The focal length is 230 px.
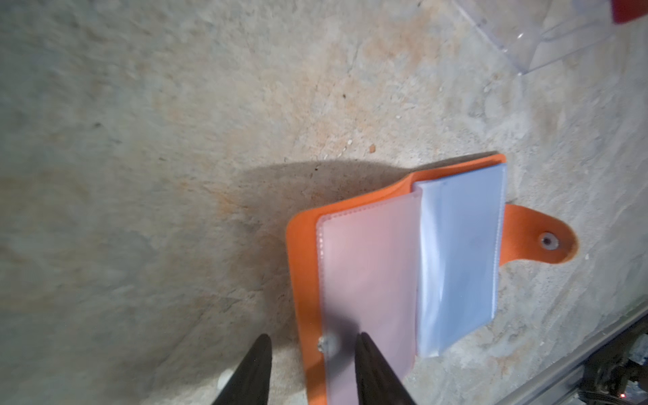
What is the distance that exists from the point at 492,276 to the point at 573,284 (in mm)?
142

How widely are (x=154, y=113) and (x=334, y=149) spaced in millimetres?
66

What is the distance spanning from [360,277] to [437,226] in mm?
51

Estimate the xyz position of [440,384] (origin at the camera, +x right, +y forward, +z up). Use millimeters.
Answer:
(93, 163, -114)

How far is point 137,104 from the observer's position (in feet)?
0.237

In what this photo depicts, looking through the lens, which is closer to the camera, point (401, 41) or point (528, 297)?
point (401, 41)

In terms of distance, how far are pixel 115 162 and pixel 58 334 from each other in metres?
0.059

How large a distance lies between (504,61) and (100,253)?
0.670 ft

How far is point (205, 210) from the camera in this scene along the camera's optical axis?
0.280ft

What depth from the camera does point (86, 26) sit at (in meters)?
0.065

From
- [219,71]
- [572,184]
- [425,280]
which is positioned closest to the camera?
[219,71]

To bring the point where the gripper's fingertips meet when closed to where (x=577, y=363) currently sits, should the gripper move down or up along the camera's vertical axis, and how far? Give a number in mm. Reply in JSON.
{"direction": "down", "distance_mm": 94}

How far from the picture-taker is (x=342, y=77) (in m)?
0.094

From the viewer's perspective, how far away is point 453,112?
11.8cm

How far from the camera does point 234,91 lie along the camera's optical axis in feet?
0.266

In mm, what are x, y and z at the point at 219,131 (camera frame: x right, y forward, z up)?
(-34, 82, 29)

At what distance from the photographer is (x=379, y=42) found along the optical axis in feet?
0.316

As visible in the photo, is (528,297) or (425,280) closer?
(425,280)

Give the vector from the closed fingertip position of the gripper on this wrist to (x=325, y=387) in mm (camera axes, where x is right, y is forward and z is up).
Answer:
(7, 3, -18)

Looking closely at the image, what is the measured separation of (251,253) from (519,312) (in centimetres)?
22.2

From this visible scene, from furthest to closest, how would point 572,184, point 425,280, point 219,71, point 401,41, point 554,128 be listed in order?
point 572,184
point 554,128
point 425,280
point 401,41
point 219,71

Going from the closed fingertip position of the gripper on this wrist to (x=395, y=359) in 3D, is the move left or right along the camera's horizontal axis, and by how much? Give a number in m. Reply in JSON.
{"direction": "right", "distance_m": 0.045}

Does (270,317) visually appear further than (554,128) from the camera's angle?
No

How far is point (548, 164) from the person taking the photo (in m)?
0.157

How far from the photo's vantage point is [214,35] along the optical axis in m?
0.076

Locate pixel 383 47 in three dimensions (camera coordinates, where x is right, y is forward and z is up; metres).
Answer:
(0.031, 0.097, 0.068)

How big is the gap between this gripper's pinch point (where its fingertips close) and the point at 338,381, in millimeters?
23
